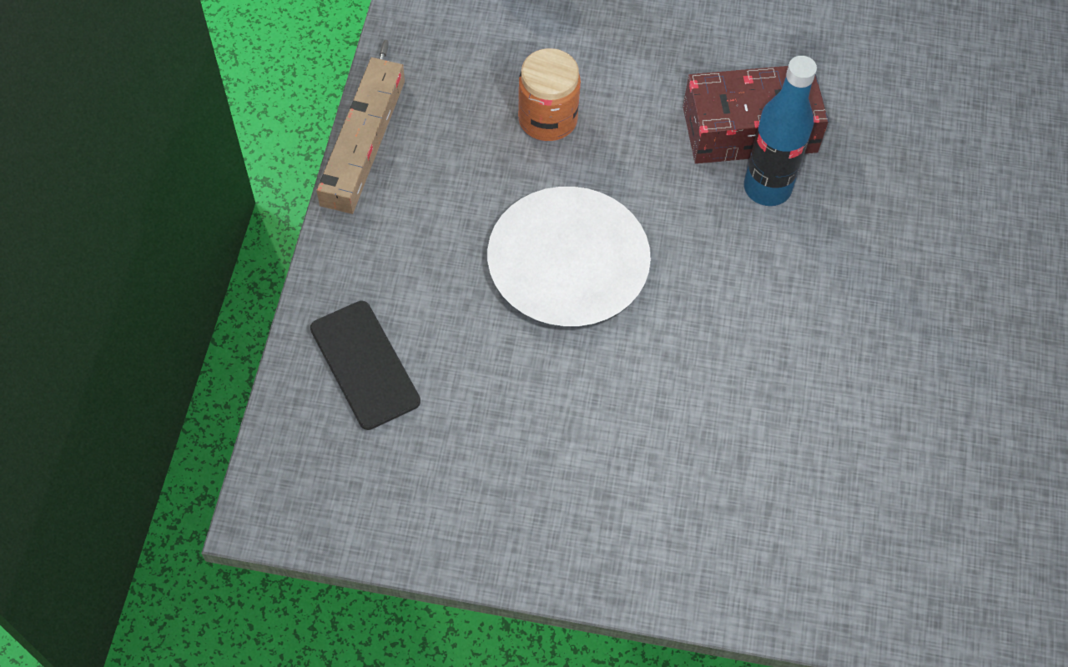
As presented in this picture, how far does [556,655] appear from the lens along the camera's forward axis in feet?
7.846

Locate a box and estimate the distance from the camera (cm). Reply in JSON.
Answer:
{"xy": [737, 112], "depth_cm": 174.4}

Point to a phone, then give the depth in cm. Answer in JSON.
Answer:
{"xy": [365, 365], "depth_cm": 163.9}

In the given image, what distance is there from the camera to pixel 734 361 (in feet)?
5.448

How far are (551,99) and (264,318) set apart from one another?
3.654 ft

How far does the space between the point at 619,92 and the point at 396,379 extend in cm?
49.0

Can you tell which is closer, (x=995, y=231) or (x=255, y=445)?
(x=255, y=445)

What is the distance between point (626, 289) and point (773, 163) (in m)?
0.225

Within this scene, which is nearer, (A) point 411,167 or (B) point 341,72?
(A) point 411,167

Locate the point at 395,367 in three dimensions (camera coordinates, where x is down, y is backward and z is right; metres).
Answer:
(0.038, -1.639, -0.156)

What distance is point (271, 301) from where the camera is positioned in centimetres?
269.4

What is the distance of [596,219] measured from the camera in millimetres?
1737

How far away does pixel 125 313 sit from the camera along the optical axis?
86.09 inches

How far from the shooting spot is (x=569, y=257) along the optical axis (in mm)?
1717

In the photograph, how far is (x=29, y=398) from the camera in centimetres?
188.7

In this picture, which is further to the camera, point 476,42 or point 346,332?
point 476,42

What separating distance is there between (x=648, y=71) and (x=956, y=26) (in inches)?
16.33

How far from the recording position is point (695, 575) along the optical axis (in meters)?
1.539

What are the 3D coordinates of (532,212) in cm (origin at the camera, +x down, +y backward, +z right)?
(-14.5, -173.6, -0.2)
